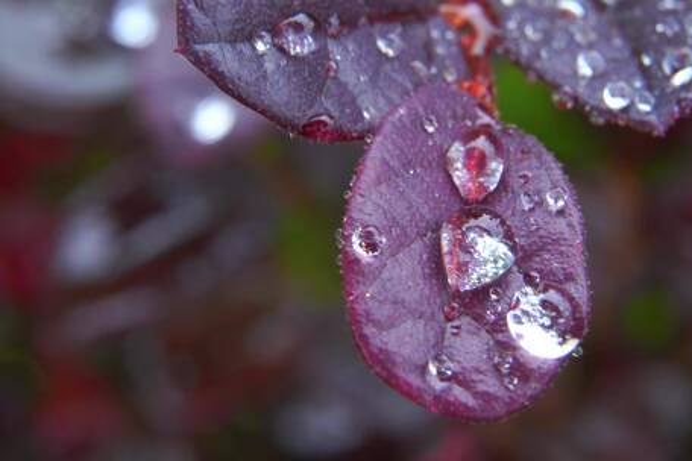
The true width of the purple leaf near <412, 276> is 17 mm.
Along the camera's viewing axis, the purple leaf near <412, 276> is 114 mm out.
